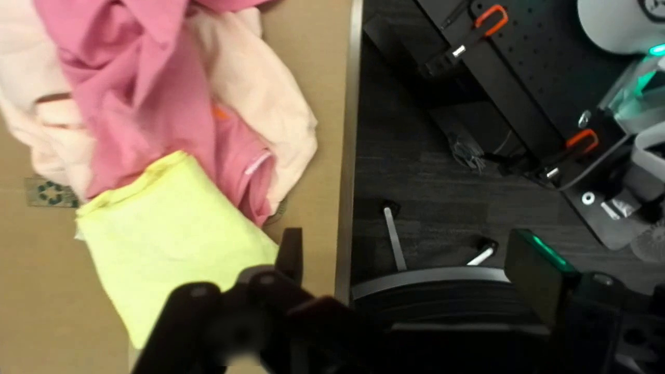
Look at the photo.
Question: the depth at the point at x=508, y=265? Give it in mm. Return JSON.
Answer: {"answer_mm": 159}

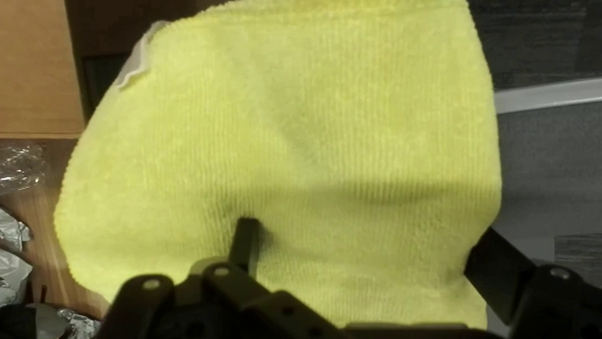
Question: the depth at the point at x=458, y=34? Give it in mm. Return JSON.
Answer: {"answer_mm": 129}

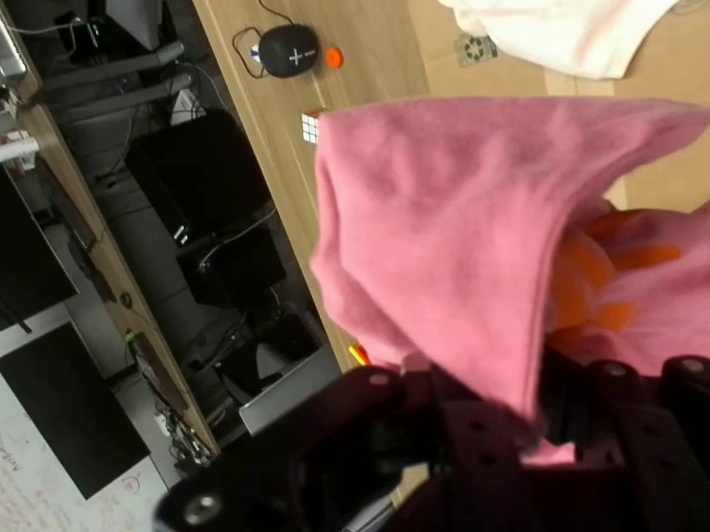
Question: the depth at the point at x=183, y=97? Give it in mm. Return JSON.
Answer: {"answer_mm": 2957}

